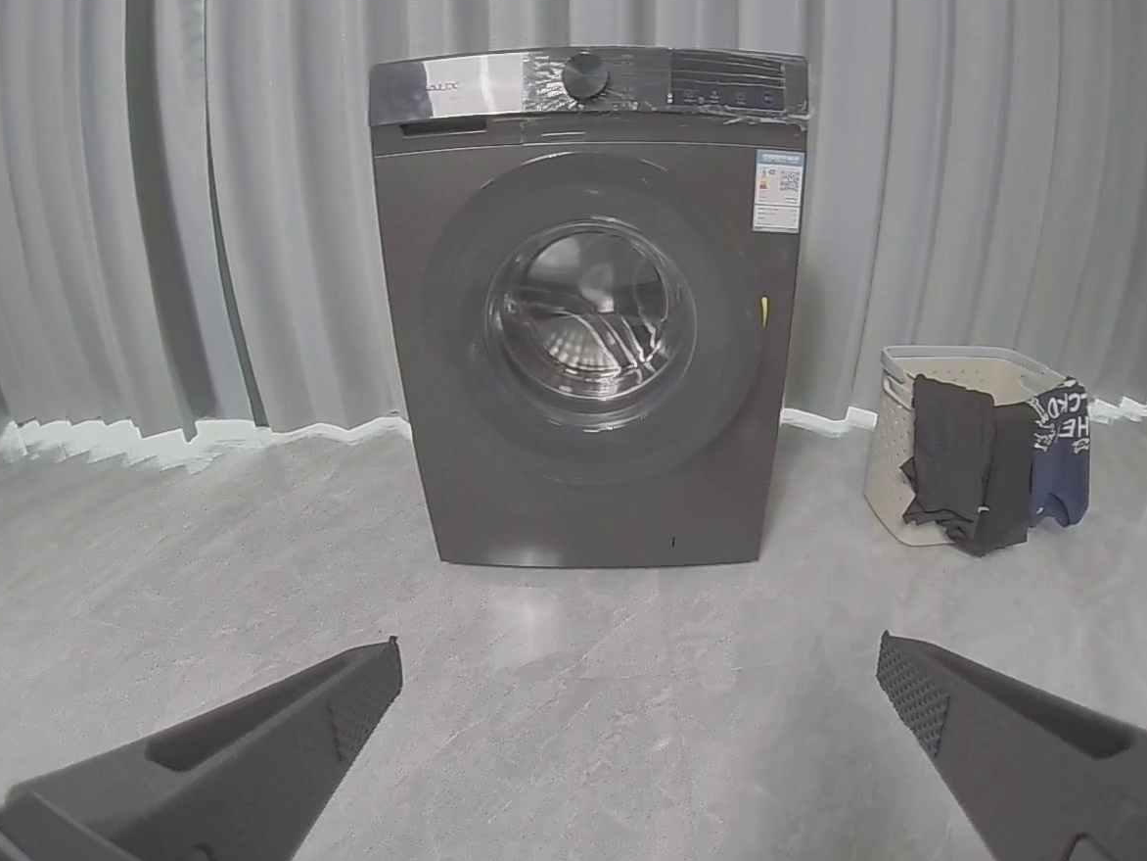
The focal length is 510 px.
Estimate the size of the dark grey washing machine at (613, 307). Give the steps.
Actual size ≈ 58.1 cm
Edges: (391, 307), (793, 307)
Apparent size = 793 − 391 = 402 px
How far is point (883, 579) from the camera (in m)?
0.858
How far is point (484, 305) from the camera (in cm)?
68.1
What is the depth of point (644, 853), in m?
0.457
